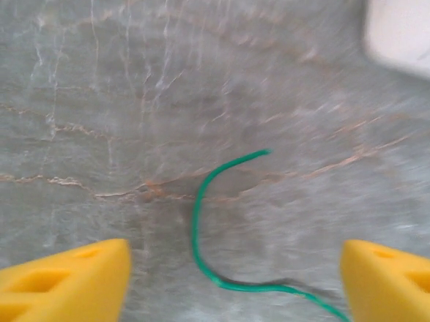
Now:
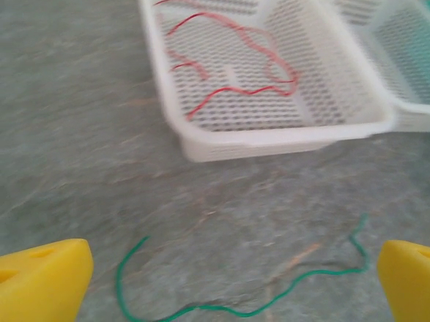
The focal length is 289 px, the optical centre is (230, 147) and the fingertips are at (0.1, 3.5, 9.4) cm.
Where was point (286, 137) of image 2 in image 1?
out of view
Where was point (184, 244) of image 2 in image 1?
[312, 186]
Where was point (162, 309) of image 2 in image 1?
[247, 269]
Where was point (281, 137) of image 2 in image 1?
out of view
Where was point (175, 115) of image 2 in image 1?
out of view
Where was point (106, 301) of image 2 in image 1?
[175, 220]
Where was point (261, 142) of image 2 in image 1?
out of view
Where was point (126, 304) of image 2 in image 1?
[199, 238]
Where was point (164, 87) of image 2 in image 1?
out of view
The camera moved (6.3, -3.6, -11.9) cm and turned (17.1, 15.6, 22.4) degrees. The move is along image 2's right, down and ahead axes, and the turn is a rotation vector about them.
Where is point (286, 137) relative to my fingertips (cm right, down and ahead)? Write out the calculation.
Same point in image 1: out of view, so can't triangulate
Depth ≈ 25.4 cm
Right of the camera = (x − centre x) × depth / focal length = (286 − 230) × 25.4 / 289 = 4.9 cm
Down from the camera = (y − centre y) × depth / focal length = (137 − 147) × 25.4 / 289 = -0.9 cm
Offset = (right, down, depth) − fingertips = (4.9, -0.9, 25.4) − (0.1, 3.5, 9.4) = (4.8, -4.4, 16.0) cm
Between the fingers? no
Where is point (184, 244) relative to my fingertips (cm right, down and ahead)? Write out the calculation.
Same point in image 1: (312, 186)
Lens distortion: small
Corrected for the turn = (312, 186) rotated by (-17.1, -15.6, -22.4) degrees = (261, 253)
Disparity in x = 261 − 184 = 77 px
Pixels from centre = 261 − 230 = 31 px
Depth = (focal length × move right − pixels from centre × move ahead) / disparity = (289 × 6.3 − 31 × (-11.9)) / 77 = (1820.7 − (-368.9)) / 77 = 2189.6 / 77 = 28.4 cm
Right of the camera ≈ -4.5 cm
Down from the camera ≈ 9.7 cm
Offset = (right, down, depth) − fingertips = (-4.5, 9.7, 28.4) − (0.1, 3.5, 9.4) = (-4.6, 6.2, 19.0) cm
Between the fingers? no
